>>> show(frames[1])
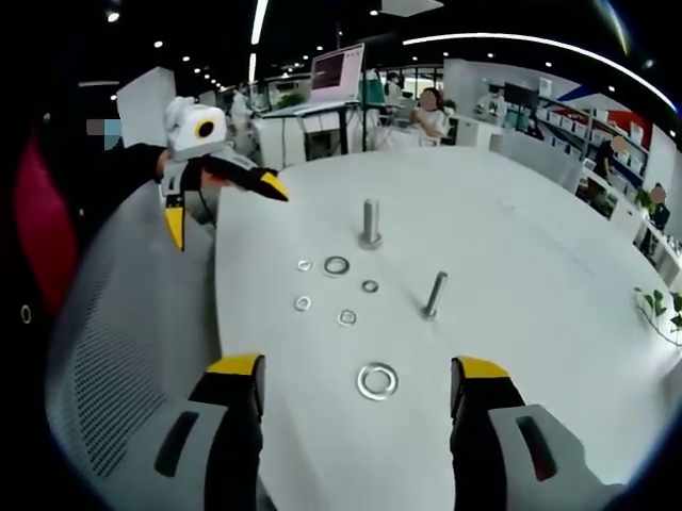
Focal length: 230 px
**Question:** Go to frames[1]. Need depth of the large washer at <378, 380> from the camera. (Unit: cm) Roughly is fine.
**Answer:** about 18 cm

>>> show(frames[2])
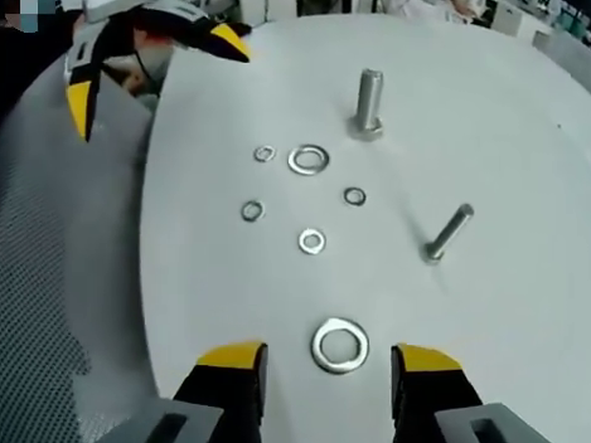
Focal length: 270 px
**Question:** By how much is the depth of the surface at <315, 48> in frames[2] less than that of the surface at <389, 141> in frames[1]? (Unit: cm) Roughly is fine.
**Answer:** 149 cm

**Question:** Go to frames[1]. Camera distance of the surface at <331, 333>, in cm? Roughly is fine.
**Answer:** about 22 cm

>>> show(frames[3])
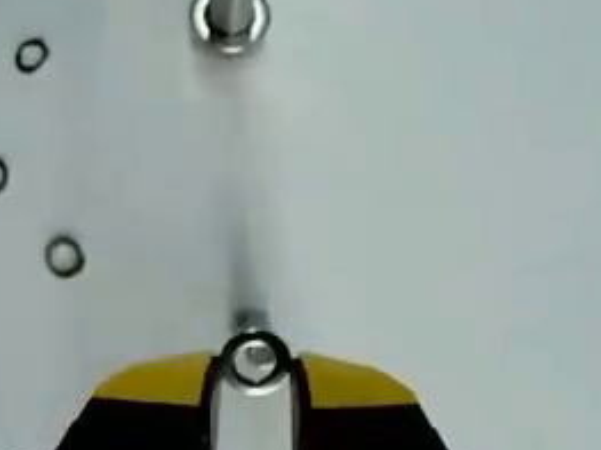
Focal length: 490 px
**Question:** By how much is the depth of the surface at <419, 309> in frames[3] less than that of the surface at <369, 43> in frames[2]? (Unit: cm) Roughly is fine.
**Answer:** 15 cm

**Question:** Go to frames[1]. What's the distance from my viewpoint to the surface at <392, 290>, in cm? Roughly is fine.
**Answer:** about 25 cm

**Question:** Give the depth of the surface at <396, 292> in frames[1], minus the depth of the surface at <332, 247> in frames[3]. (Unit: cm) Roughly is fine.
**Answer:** 4 cm

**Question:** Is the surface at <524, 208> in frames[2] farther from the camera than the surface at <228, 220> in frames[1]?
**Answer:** no

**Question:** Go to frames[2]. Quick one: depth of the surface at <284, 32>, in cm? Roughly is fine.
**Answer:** about 42 cm

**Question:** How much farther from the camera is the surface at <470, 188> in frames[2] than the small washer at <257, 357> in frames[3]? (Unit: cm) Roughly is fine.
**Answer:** 7 cm

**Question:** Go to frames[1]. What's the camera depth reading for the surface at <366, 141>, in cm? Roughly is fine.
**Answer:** about 185 cm

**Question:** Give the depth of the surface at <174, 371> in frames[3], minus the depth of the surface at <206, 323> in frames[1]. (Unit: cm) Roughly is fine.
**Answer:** -13 cm

